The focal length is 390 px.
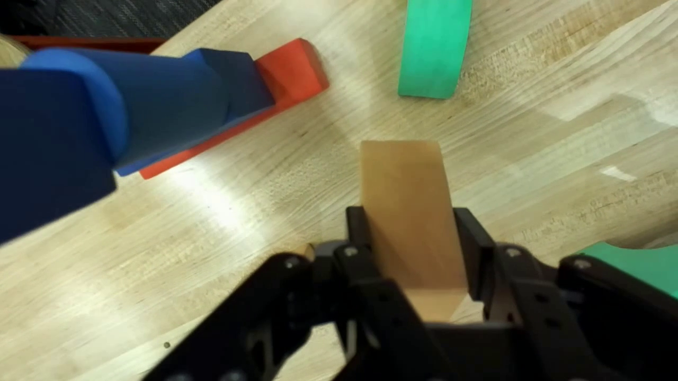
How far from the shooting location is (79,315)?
38.4cm

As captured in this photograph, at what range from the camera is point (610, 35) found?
0.859 ft

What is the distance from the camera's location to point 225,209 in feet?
1.083

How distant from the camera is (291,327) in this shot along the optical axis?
11.5cm

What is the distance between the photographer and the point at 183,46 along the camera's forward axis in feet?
0.953

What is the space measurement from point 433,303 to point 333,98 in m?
0.188

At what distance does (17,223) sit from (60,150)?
0.021m

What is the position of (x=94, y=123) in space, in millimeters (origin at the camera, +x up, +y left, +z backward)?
(19, 68, -108)

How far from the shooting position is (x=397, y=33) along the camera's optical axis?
275 mm

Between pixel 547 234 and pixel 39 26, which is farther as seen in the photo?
pixel 39 26

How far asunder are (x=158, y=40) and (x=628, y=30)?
3.552 ft

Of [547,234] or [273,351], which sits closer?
[273,351]

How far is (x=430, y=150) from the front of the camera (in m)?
0.184

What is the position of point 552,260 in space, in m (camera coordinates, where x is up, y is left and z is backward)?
(-0.057, -0.173, -0.316)

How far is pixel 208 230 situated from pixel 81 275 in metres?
0.141

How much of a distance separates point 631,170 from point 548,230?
0.236ft

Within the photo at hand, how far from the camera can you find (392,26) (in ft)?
0.898

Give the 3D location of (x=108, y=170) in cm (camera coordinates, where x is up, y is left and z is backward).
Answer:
(0.6, 6.6, -11.1)

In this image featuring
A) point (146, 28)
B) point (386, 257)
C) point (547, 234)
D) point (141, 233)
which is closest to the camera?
point (386, 257)

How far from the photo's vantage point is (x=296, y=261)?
11.7 centimetres

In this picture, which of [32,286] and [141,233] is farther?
[32,286]

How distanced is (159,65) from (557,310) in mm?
145

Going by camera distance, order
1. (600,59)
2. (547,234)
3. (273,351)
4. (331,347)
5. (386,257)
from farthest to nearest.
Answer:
1. (331,347)
2. (547,234)
3. (600,59)
4. (386,257)
5. (273,351)
